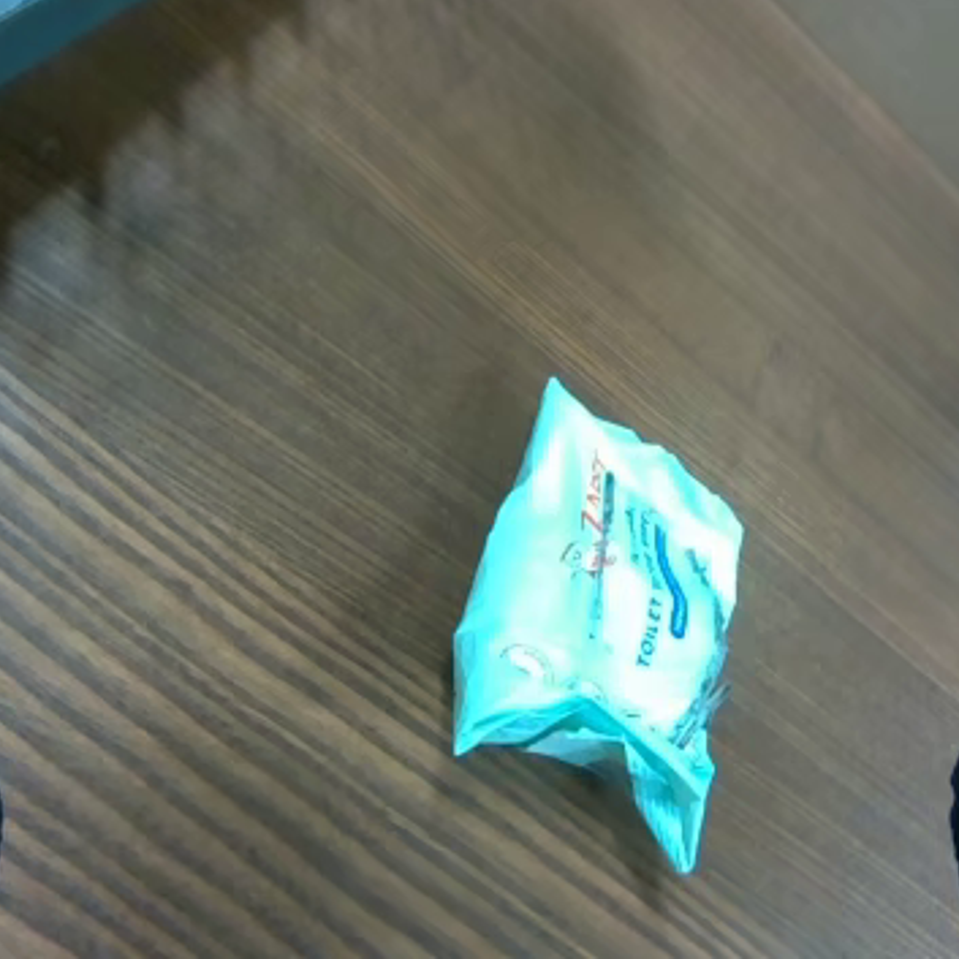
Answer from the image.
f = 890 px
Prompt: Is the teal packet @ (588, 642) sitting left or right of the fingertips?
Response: right

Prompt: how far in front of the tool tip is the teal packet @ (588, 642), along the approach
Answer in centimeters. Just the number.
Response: 10.1

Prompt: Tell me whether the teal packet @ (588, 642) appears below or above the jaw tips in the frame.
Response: above

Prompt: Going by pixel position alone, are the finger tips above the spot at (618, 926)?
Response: yes

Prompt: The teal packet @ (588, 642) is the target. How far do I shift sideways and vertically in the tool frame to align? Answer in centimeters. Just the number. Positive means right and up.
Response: (2.2, -5.7)

